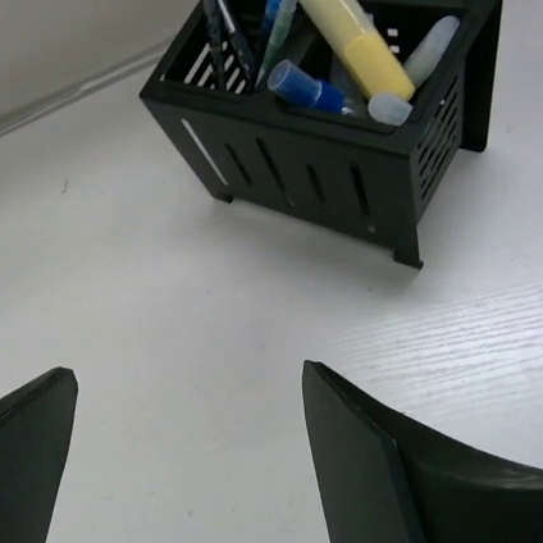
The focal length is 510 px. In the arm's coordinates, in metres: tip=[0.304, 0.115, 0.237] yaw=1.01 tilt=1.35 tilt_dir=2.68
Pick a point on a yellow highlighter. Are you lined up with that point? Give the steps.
Yellow highlighter: at (345, 24)
Going straight down, the gripper lands at: (342, 472)
Gap right in the picture ≈ 0.060 m
Gap up in the picture ≈ 0.213 m
Picture right, in the arm's axes = (cos(yaw), sin(yaw)) = (cos(1.01), sin(1.01)) = (0.532, 0.847)
Picture up, in the arm's axes = (-sin(yaw), cos(yaw)) = (-0.847, 0.532)
Move = gap right × picture right + gap up × picture up = 0.060 × (0.532, 0.847) + 0.213 × (-0.847, 0.532) = (-0.148, 0.164) m
New position = tip + move = (0.304, 0.115) + (-0.148, 0.164) = (0.156, 0.279) m
Distance to move = √((-0.148)² + 0.164²) = 0.221 m
Lined up (within 0.02 m)? 0.221 ≥ 0.02, so no
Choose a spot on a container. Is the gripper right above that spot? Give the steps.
Container: at (355, 176)
Going straight down, the gripper lands at: (342, 472)
Gap right in the picture ≈ 0.047 m
Gap up in the picture ≈ 0.143 m
Picture right, in the arm's axes = (cos(yaw), sin(yaw)) = (cos(1.01), sin(1.01)) = (0.532, 0.847)
Picture up, in the arm's axes = (-sin(yaw), cos(yaw)) = (-0.847, 0.532)
Move = gap right × picture right + gap up × picture up = 0.047 × (0.532, 0.847) + 0.143 × (-0.847, 0.532) = (-0.096, 0.116) m
New position = tip + move = (0.304, 0.115) + (-0.096, 0.116) = (0.208, 0.231) m
Distance to move = √((-0.096)² + 0.116²) = 0.151 m
Lined up (within 0.02 m)? 0.151 ≥ 0.02, so no
